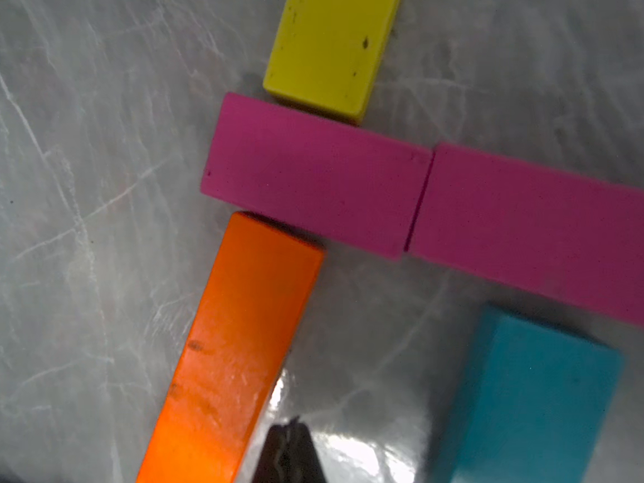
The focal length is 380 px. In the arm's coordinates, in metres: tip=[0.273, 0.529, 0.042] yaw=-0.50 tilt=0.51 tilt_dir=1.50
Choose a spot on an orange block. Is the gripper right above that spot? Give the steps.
Orange block: at (234, 363)
Where the gripper would land: (293, 401)
Offset right in the image: about -0.015 m
Offset up in the image: about 0.015 m
Image right, in the arm's axes = (cos(yaw), sin(yaw)) = (cos(-0.50), sin(-0.50)) = (0.878, -0.479)
Image up, in the arm's axes = (-sin(yaw), cos(yaw)) = (0.479, 0.878)
Move = offset right * image right + offset up * image up = -0.015 * (0.878, -0.479) + 0.015 * (0.479, 0.878) = (-0.006, 0.020) m
Target = tip + move = (0.273, 0.529) + (-0.006, 0.020) = (0.267, 0.549) m
Distance to move = sqrt((-0.006)^2 + 0.020^2) = 0.021 m
Lined up (within 0.02 m)? 0.021 >= 0.02, so no
